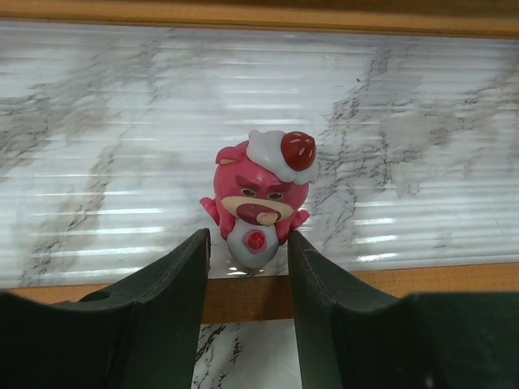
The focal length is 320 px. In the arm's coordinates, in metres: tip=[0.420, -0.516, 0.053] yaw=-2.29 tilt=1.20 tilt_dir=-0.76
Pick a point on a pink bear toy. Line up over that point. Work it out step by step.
Pink bear toy: pixel (265, 173)
Spot straight below the gripper: (248, 238)
Error right in the image ≈ 0.002 m
Error up in the image ≈ 0.013 m
Image right, in the arm's axes = (cos(yaw), sin(yaw)) = (cos(-2.29), sin(-2.29)) = (-0.659, -0.752)
Image up, in the arm's axes = (-sin(yaw), cos(yaw)) = (0.752, -0.659)
Move = error right × image right + error up × image up = 0.002 × (-0.659, -0.752) + 0.013 × (0.752, -0.659) = (0.008, -0.010) m
Goal = tip + move = (0.420, -0.516) + (0.008, -0.010) = (0.428, -0.526) m
Distance to move = √(0.008² + (-0.010)²) = 0.013 m
Lined up before the move (within 0.02 m)? 0.013 < 0.02, so yes
